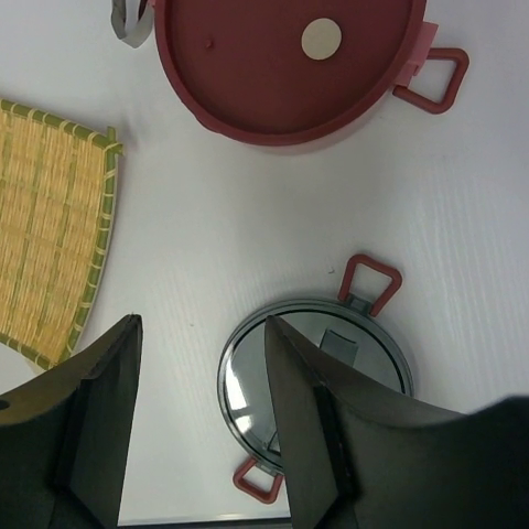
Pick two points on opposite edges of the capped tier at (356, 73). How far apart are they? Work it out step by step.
Physical span ≈ 18.4 cm
Endpoints: (165, 73), (465, 73)
Span in the image = 465 − 165 = 300 px
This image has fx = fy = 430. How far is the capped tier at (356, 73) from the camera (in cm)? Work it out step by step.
Depth = focal length × physical span ÷ span in the image = 430 × 18.4 ÷ 300 = 26.4 cm
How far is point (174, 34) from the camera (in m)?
0.253
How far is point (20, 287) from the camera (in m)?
0.387
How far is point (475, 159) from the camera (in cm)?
27.6
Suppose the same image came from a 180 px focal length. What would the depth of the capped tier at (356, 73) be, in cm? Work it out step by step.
Depth = focal length × physical span ÷ span in the image = 180 × 18.4 ÷ 300 = 11.0 cm
